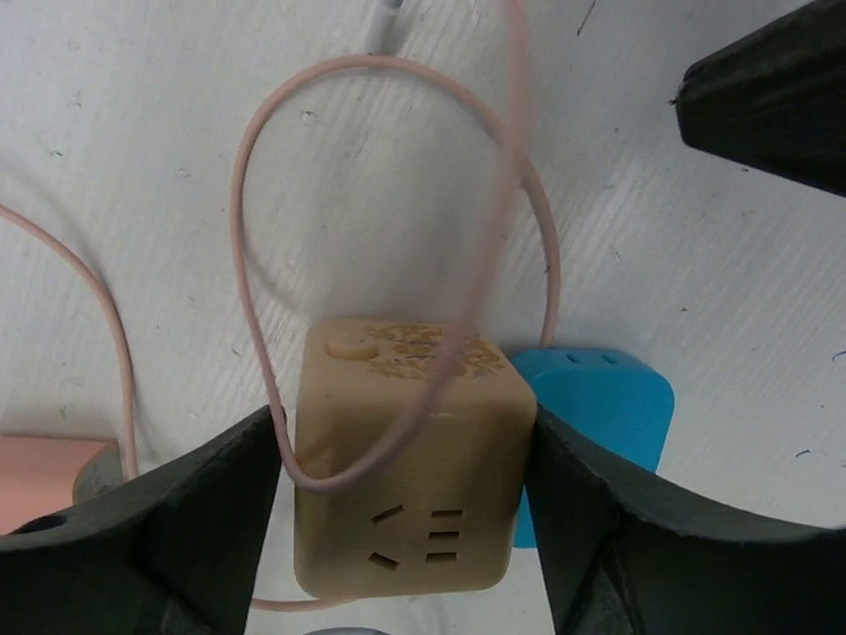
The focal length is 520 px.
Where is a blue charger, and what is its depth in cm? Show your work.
Pixel: (610, 396)
Endpoints: (526, 351), (668, 430)
Apparent size = √((668 - 526)² + (430 - 351)²) = 162 px
True size ≈ 5.1 cm
Distance = focal length × true size / apparent size = 520 × 5.1 / 162 = 16.4 cm
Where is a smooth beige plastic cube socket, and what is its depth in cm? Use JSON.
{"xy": [427, 525], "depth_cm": 12.3}
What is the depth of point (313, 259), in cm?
16.1
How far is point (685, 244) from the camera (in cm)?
16.2
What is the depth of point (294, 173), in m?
0.15
